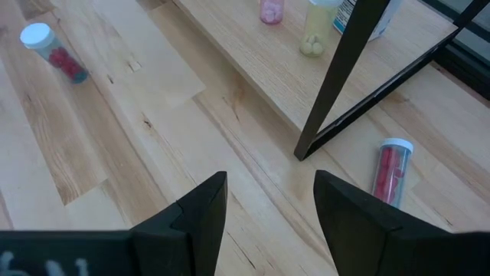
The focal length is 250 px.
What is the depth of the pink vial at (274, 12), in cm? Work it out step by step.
True size ≈ 2.2 cm
Endpoints: (260, 12), (282, 12)
Apparent size = 282 − 260 = 22 px
Distance from the camera = focal length × true size / apparent size = 250 × 2.2 / 22 = 25.0 cm
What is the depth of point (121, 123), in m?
0.26
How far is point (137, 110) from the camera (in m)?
0.27
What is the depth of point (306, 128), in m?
0.18
